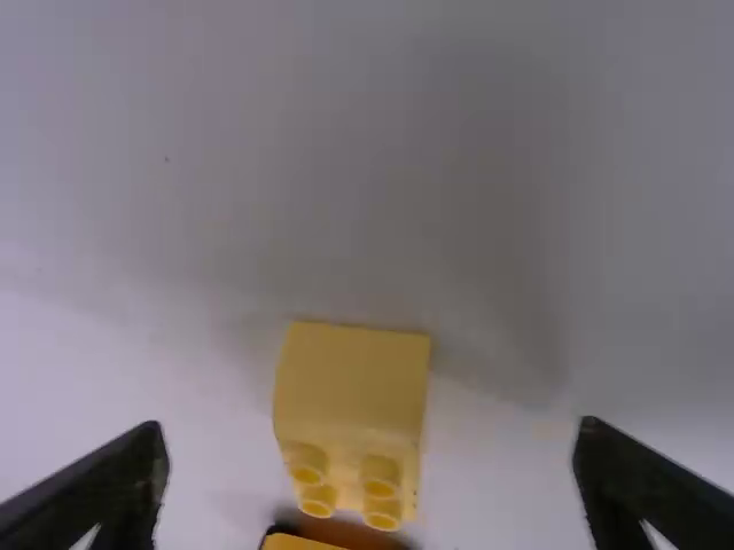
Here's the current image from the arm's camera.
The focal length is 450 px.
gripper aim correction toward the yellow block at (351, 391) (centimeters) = left: 0.4; up: 1.3
